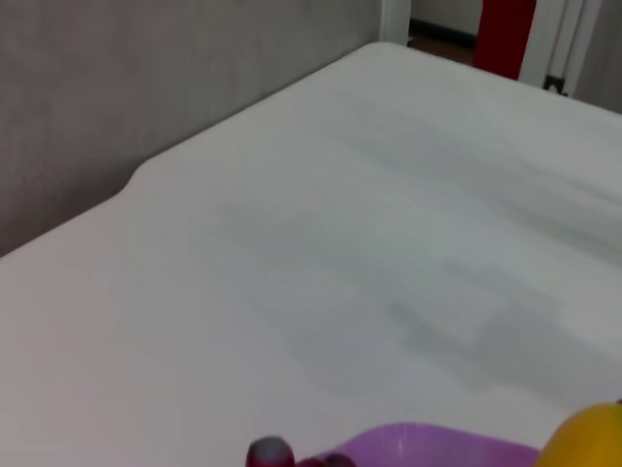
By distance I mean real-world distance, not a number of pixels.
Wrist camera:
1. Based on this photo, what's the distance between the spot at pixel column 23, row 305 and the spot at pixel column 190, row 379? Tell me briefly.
Close to 5.8 inches.
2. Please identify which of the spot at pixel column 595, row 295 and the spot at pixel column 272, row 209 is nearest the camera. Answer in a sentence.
The spot at pixel column 595, row 295 is nearer.
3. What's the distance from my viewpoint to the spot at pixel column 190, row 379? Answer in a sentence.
Its depth is about 15.3 inches.
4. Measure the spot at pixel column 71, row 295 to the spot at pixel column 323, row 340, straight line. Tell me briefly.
Just about 7.6 inches.
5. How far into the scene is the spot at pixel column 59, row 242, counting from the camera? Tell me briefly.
19.4 inches.
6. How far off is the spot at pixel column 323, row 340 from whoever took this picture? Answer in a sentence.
I'd say 16.1 inches.
